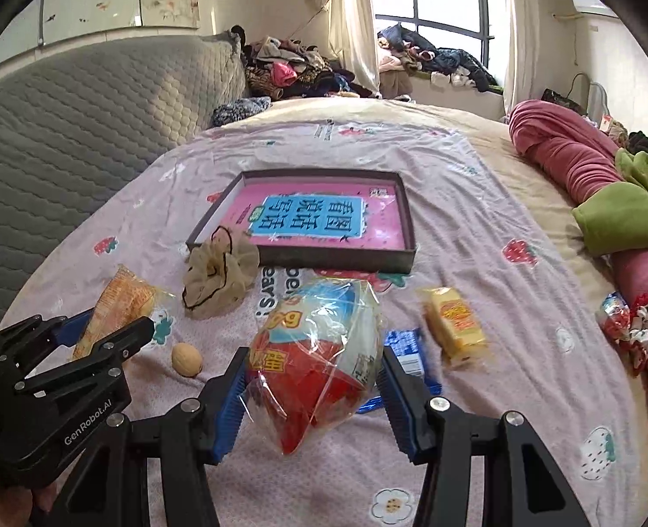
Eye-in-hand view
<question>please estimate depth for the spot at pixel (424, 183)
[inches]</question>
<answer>18.9in</answer>
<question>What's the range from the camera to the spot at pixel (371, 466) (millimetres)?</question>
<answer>152mm</answer>
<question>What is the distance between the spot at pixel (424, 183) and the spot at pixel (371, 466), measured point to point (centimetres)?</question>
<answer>47.4cm</answer>
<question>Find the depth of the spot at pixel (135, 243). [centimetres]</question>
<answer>38.9cm</answer>
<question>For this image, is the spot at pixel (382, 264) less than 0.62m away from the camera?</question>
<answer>yes</answer>
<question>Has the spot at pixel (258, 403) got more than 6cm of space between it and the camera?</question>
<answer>yes</answer>
